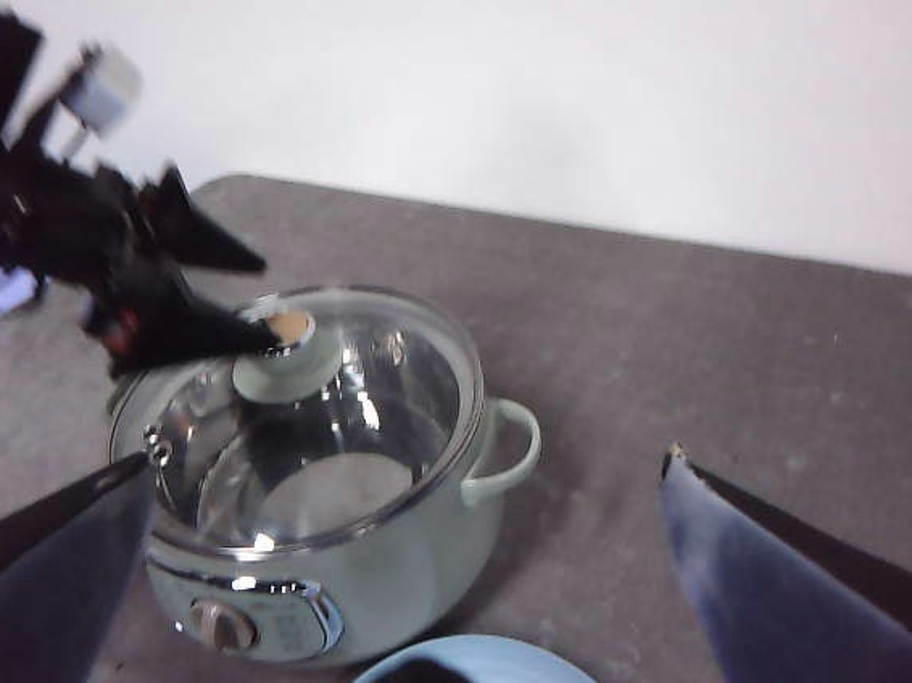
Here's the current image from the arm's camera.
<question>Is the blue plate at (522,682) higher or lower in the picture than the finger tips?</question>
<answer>Lower</answer>
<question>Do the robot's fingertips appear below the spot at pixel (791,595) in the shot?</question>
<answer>No</answer>
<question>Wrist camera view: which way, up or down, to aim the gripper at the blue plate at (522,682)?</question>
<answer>Down</answer>
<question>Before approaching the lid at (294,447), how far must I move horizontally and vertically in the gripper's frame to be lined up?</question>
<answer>Left by 3.5 inches, down by 8.5 inches</answer>
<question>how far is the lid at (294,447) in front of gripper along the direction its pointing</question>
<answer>15.0 inches</answer>
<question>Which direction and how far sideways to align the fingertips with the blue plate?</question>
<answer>Right by 2.6 inches</answer>
